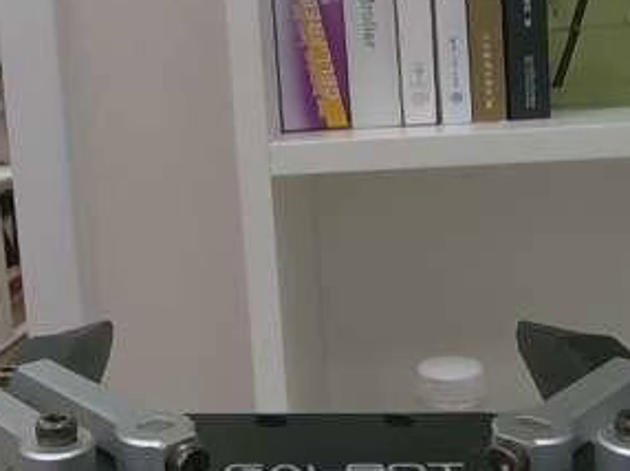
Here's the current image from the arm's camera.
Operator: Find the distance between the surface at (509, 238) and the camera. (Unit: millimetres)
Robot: The depth is 719 mm.
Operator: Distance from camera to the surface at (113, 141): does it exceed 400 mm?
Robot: Yes.
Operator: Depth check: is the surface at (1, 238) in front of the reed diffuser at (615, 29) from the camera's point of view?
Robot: No.
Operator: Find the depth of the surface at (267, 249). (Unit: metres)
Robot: Roughly 0.489 m.
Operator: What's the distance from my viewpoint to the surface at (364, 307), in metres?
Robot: Around 0.741 m.
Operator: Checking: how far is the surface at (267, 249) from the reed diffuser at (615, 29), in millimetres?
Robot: Estimated: 272 mm.
